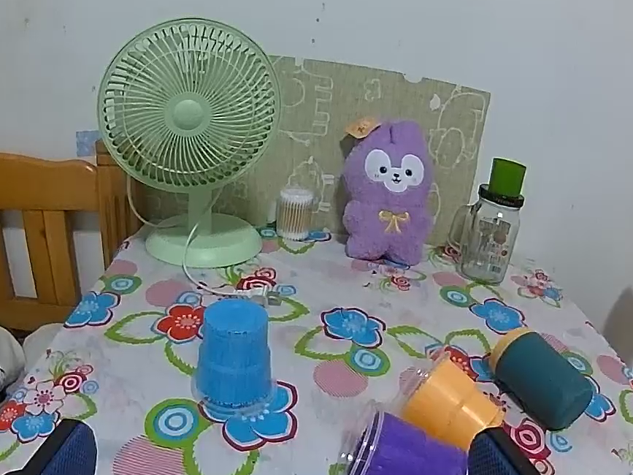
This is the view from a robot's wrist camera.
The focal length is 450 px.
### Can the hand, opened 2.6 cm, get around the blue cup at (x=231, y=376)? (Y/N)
N

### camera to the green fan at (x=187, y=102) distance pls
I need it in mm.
About 459 mm

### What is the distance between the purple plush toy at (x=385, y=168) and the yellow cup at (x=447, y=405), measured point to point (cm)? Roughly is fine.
About 41 cm

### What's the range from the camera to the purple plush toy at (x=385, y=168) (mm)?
About 634 mm

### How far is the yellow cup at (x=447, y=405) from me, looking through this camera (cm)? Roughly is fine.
About 32 cm

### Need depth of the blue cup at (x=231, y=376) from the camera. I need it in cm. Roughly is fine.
About 36 cm

